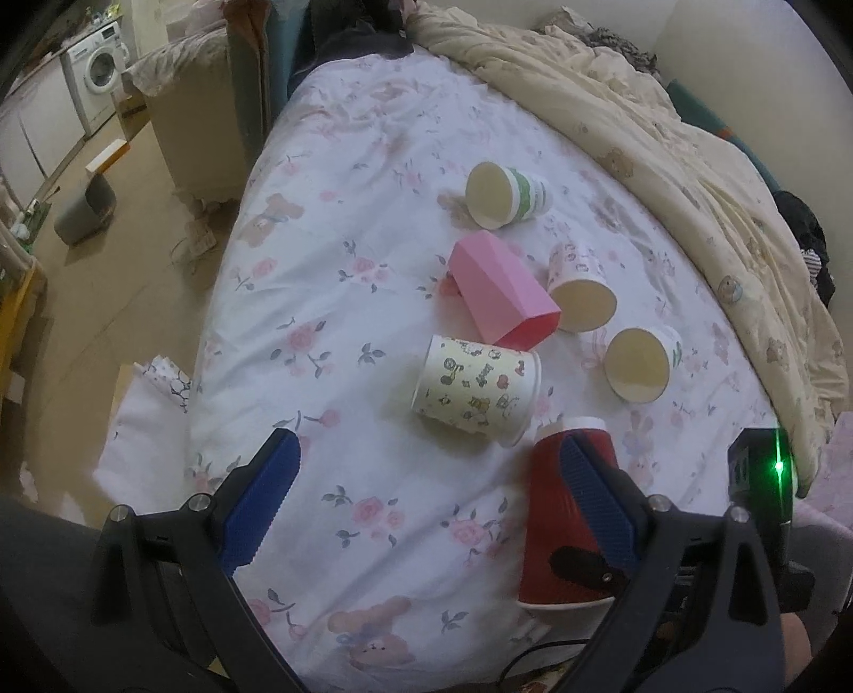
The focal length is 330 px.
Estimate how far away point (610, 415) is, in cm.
26.9
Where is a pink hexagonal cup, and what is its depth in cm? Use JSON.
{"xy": [500, 293], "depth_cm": 23.1}
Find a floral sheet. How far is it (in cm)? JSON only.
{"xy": [330, 299], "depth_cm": 24.9}
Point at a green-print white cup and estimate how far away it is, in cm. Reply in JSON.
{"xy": [642, 363], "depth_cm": 24.9}
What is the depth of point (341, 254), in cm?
26.8
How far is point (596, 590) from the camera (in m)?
0.117
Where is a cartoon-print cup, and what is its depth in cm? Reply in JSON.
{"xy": [474, 389], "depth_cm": 19.3}
